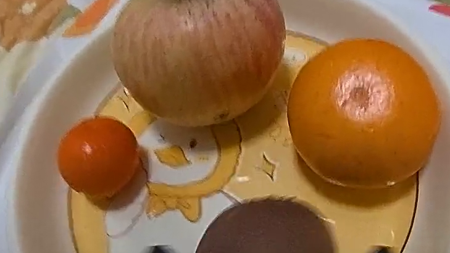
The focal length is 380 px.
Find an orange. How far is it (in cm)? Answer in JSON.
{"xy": [363, 112], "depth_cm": 12.3}
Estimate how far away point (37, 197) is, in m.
0.149
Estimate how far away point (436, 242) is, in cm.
12.4
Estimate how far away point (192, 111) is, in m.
0.143
